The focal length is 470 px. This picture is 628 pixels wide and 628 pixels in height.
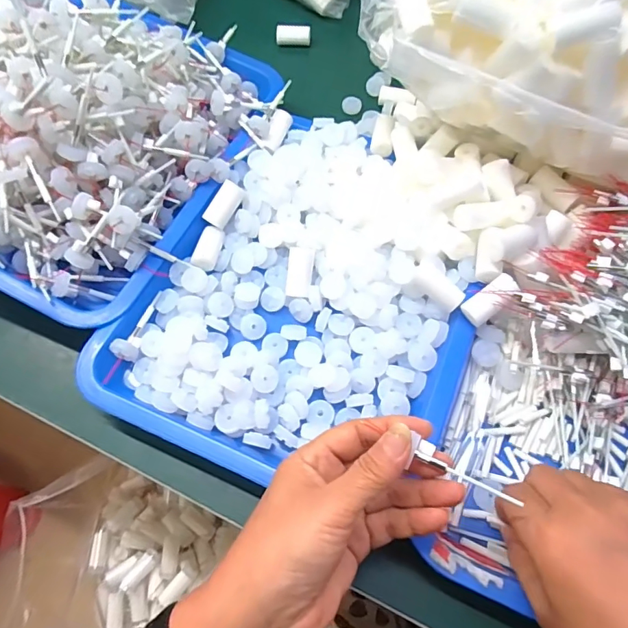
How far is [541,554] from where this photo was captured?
232 millimetres

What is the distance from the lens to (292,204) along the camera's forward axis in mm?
414

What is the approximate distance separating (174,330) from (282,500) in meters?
0.171

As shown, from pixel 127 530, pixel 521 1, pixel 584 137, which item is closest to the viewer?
pixel 521 1

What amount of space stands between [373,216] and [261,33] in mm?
342

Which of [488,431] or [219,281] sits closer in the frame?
[488,431]

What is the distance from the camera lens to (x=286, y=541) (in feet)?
0.717

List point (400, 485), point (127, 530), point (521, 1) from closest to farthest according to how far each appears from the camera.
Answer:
point (400, 485)
point (521, 1)
point (127, 530)

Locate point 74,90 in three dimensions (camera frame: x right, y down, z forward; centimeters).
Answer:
(-17.4, -16.3, 34.0)

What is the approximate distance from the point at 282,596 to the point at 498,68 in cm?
35.0

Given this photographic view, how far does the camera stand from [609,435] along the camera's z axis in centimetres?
33.1

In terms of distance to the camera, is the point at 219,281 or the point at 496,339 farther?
the point at 219,281

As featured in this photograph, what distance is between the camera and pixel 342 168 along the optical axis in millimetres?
425

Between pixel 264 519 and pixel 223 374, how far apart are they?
0.422 feet

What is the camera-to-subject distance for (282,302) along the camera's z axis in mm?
392

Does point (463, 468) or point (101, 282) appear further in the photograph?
point (101, 282)

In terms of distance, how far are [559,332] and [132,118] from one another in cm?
36.2

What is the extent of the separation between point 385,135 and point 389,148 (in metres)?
0.013

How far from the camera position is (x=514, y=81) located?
32.5 centimetres

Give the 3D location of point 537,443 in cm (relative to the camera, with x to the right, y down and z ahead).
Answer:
(16.0, 9.3, 33.5)

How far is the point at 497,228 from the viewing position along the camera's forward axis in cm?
35.4

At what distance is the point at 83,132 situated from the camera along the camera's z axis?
35.0 cm

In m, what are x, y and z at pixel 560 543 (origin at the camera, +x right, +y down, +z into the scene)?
(0.120, 0.112, 0.229)
